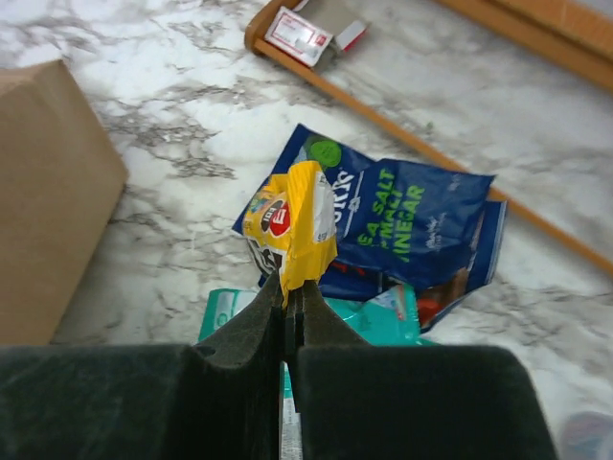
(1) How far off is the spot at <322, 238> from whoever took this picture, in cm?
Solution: It's roughly 13.5 cm from the lens.
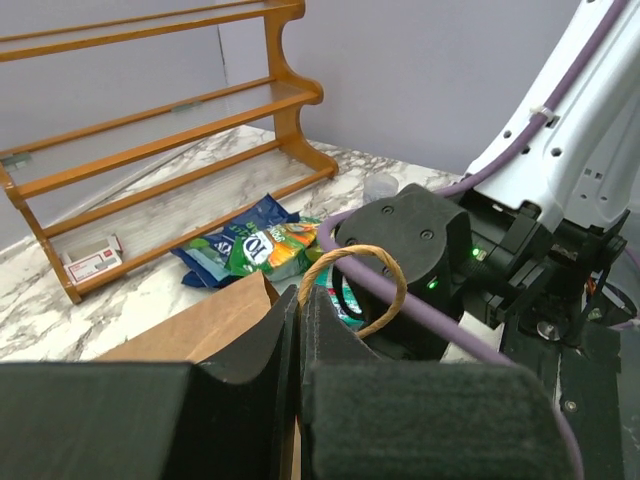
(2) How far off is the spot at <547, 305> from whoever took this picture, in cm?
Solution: It's roughly 51.0 cm from the lens.
